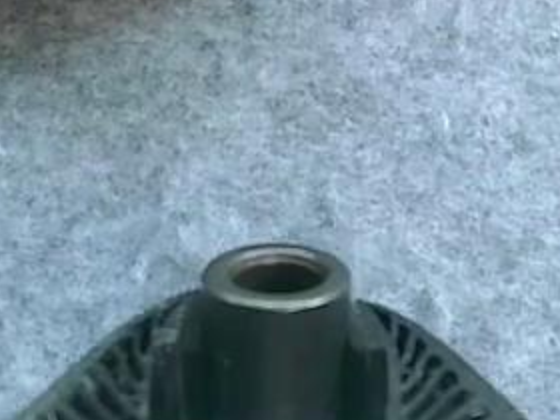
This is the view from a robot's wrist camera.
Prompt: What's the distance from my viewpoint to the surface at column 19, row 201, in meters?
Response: 0.206

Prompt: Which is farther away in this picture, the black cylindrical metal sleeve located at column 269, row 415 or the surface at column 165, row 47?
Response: surface at column 165, row 47

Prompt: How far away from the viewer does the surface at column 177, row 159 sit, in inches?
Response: 8.0

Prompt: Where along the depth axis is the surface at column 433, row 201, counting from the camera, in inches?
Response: 7.5

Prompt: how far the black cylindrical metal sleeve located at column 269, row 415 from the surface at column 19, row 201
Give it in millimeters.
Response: 112

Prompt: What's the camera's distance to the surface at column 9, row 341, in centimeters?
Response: 19.6

